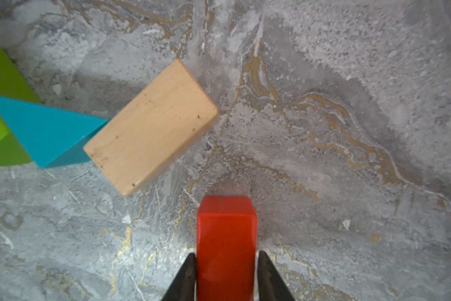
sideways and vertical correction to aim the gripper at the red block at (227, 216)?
0.1 cm left, 3.0 cm up
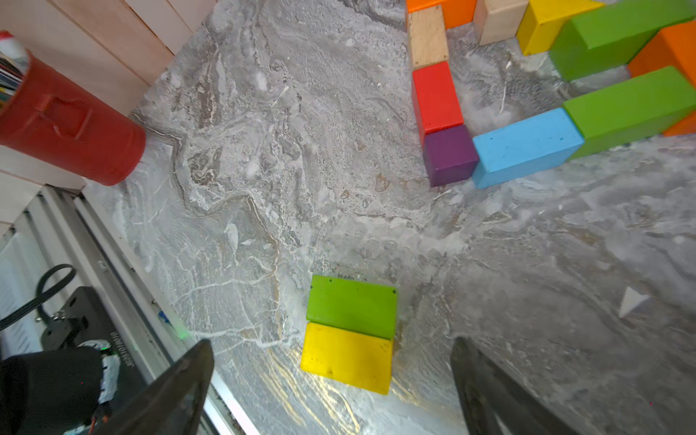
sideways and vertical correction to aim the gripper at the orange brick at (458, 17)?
11.5 cm right, 14.1 cm up
